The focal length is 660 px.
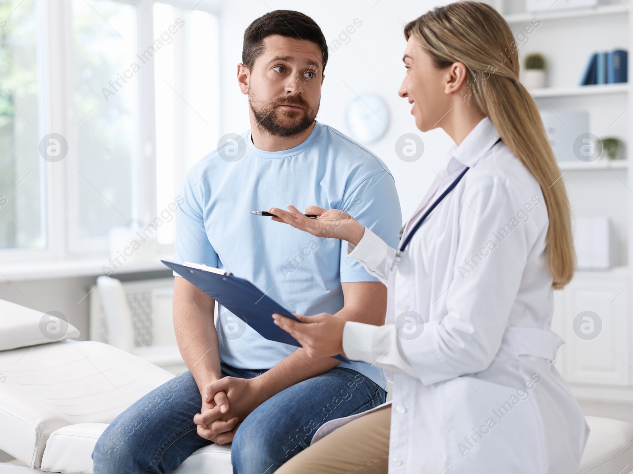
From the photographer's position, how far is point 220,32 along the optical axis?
451 centimetres

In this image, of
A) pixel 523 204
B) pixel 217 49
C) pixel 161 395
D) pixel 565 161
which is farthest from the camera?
pixel 217 49

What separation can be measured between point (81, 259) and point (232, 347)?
2.41 metres

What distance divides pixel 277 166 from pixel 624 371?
2701 millimetres

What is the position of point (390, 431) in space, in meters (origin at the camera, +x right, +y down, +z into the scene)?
(0.12, 0.33, 1.11)

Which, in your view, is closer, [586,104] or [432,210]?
[432,210]

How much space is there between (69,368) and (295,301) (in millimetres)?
878

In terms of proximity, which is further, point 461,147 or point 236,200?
point 236,200

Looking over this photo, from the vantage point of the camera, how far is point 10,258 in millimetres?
3408

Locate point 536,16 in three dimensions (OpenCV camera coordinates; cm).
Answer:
(124, -125, 374)

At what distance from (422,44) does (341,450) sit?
722 mm

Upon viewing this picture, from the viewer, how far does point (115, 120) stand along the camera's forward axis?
12.9ft

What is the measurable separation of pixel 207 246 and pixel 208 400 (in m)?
0.42

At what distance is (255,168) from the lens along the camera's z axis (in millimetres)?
1589

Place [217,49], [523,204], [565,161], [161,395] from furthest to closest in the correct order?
[217,49], [565,161], [161,395], [523,204]

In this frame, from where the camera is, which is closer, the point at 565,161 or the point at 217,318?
the point at 217,318

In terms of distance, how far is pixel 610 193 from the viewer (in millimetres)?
3729

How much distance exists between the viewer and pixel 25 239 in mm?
3521

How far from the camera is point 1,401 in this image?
1636 mm

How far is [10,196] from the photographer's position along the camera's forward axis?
3417 millimetres

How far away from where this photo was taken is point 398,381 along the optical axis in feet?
3.62

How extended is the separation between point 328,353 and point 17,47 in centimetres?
304

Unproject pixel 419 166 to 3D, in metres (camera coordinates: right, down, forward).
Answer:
(0.58, -0.40, 3.74)
